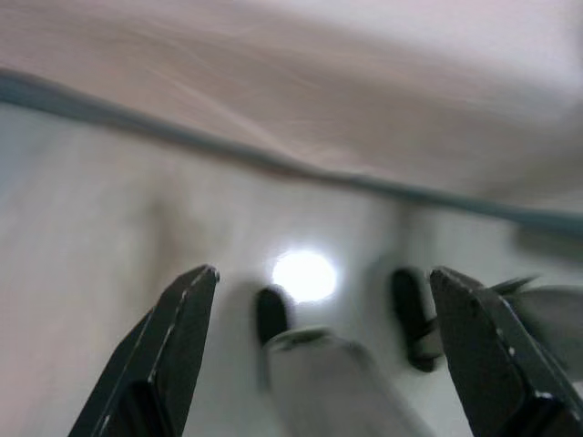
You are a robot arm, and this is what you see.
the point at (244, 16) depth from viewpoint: 25.6 cm.
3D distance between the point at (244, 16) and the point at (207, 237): 45.3 cm.
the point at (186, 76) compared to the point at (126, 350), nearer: The point at (126, 350).
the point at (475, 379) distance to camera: 8.6 cm.
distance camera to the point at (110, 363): 7.1 cm.
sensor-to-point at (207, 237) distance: 65.7 cm.
